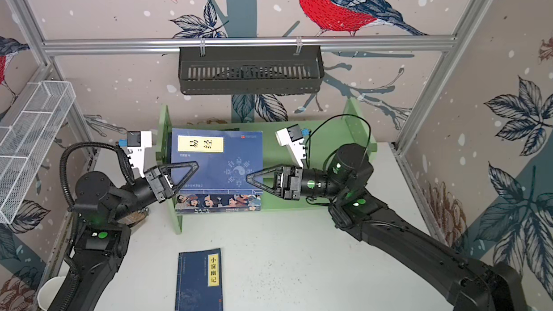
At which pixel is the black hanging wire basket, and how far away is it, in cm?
(204, 70), 95.3 cm
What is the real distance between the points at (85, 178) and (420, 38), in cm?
97.4
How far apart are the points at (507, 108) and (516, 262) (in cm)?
36.4
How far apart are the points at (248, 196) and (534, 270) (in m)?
0.659
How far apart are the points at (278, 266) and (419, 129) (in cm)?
72.7
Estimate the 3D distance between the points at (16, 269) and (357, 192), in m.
0.866
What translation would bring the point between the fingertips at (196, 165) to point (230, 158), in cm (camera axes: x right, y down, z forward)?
7.0, -1.4, 0.2
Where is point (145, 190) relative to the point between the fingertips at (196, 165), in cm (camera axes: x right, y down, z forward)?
-8.9, 4.7, -5.0
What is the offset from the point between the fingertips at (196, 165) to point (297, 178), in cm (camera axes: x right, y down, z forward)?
19.5, 2.6, -4.6
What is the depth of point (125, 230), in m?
0.590
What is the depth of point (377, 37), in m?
0.951
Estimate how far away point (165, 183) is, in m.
0.617
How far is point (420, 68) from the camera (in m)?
1.026
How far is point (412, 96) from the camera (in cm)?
110.5
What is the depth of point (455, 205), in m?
0.966
